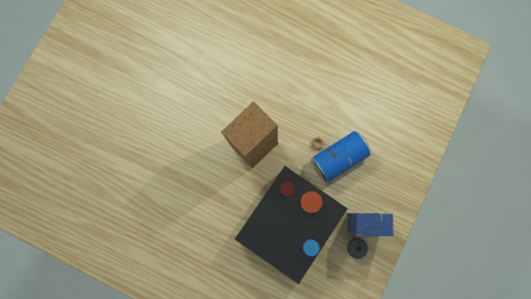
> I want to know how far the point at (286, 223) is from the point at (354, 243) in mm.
164
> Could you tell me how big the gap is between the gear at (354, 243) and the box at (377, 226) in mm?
9
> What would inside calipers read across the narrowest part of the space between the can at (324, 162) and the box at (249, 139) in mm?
82
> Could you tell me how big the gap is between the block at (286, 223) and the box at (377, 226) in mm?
13
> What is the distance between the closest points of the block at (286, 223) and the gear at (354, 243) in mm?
50
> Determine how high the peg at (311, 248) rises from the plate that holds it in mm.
25
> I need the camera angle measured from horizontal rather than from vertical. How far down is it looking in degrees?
82
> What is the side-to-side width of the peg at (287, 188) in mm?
30
